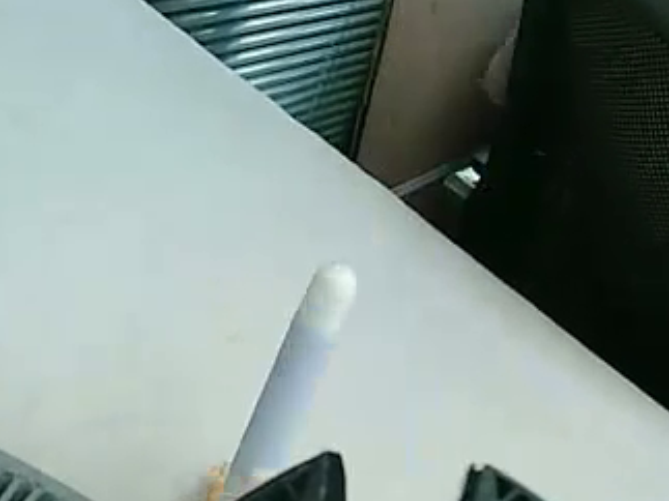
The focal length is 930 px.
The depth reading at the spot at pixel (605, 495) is 36.9 centimeters.
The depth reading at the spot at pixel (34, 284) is 35.5 centimeters.
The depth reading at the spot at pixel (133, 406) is 33.4 centimeters.
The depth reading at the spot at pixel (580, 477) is 37.3 centimeters.
